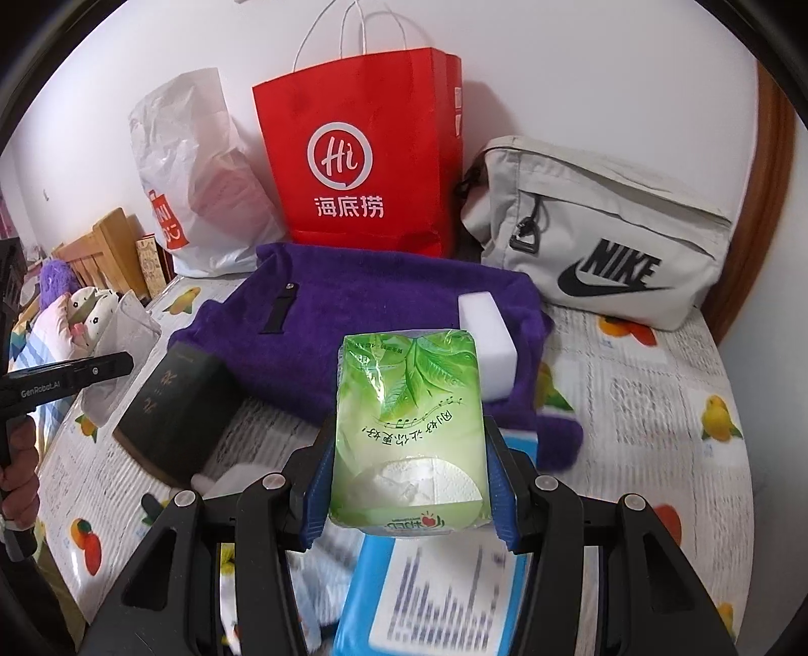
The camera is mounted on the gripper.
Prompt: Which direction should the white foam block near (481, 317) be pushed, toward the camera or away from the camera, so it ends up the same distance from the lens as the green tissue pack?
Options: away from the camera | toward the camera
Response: toward the camera

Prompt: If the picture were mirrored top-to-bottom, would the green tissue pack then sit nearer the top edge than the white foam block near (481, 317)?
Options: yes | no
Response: yes

